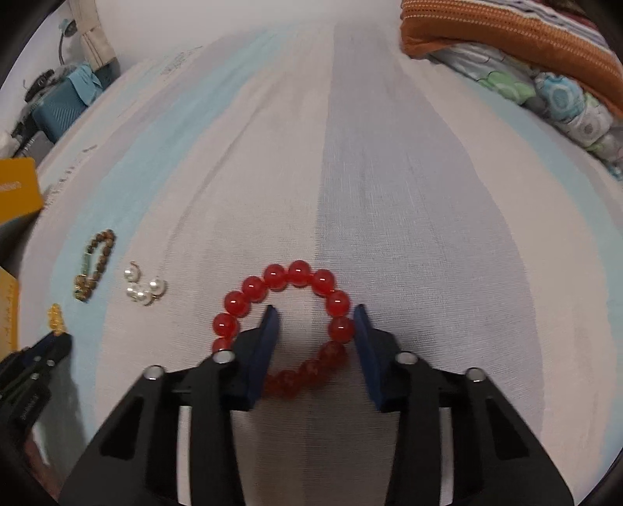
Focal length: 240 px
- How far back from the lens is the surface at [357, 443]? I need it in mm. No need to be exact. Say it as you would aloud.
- eighty-seven millimetres
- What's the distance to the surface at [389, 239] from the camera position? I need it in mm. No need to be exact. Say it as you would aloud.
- one hundred forty-three millimetres
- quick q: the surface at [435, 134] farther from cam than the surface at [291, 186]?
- yes
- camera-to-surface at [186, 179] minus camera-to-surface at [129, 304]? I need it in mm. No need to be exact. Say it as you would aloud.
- sixty-three millimetres
